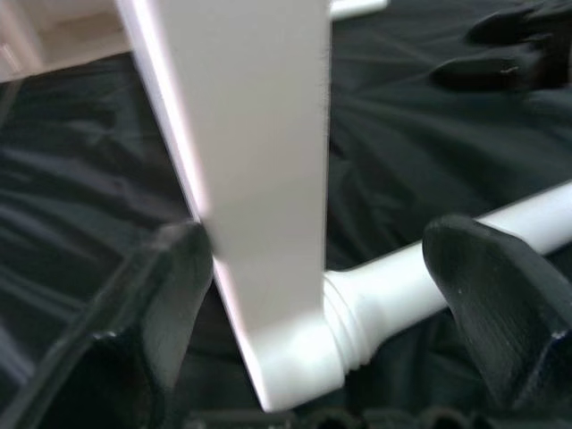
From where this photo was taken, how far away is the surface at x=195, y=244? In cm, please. 8.4 centimetres
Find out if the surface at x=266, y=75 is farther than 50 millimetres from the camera yes
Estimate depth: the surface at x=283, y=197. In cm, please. 8.9 centimetres
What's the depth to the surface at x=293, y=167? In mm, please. 85 millimetres
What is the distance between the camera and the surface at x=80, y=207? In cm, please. 32.0 centimetres
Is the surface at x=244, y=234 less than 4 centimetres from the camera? no
